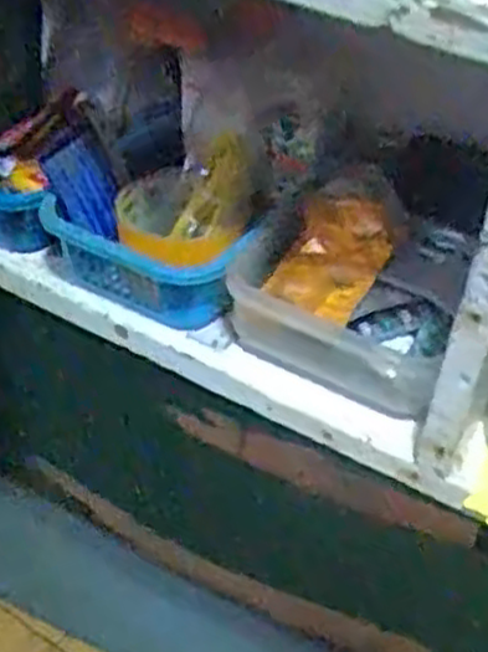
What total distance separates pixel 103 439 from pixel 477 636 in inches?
19.36

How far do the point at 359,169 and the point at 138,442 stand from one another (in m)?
0.552

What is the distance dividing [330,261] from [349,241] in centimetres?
1.7

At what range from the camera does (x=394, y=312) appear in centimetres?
51.0

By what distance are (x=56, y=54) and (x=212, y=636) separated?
0.711m

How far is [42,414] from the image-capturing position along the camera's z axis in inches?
40.53

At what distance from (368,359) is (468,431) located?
0.067 m

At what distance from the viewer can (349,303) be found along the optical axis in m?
0.514

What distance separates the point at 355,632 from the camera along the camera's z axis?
1.053 m

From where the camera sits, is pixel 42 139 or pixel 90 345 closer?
pixel 42 139

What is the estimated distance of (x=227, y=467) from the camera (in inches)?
40.59

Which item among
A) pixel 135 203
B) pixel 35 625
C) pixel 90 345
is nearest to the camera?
pixel 135 203

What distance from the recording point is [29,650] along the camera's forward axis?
3.528 ft

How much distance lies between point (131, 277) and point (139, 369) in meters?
0.436

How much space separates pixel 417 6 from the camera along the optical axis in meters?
0.351

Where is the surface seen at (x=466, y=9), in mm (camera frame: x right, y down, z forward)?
(81, -114, 344)

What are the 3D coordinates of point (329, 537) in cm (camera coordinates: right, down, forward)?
(10.0, 24.8, 103.7)

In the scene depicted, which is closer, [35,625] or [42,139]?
[42,139]

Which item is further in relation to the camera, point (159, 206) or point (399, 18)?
point (159, 206)

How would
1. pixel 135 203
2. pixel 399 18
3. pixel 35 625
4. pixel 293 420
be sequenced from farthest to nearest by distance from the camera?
pixel 35 625 → pixel 135 203 → pixel 293 420 → pixel 399 18

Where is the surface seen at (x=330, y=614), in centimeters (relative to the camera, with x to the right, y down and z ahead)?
(10.5, 34.9, 106.2)

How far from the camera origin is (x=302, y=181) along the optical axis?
0.589m

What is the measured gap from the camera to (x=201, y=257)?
1.753 ft
